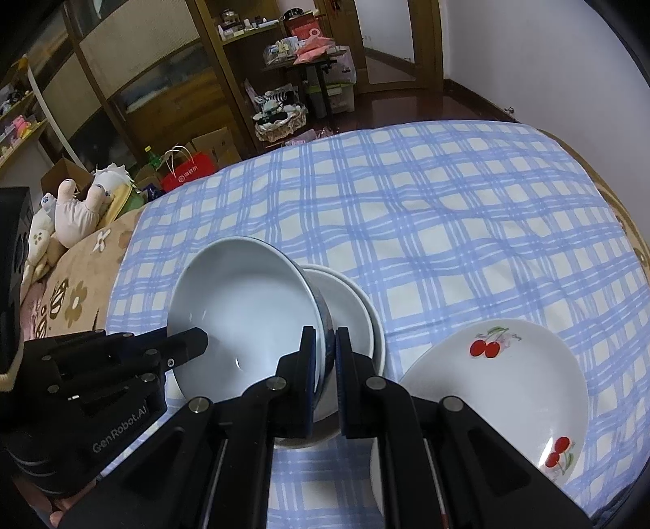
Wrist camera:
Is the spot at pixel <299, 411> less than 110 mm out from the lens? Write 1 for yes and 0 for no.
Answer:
1
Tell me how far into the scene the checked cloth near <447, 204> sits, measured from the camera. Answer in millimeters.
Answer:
The depth is 265 mm.
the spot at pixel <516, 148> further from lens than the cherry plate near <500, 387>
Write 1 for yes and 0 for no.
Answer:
1
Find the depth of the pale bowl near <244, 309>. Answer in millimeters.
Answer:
Approximately 160 mm.
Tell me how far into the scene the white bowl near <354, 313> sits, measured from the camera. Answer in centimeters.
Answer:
Roughly 16.1 cm.
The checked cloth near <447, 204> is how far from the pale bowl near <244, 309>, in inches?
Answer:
I get 9.8 in.
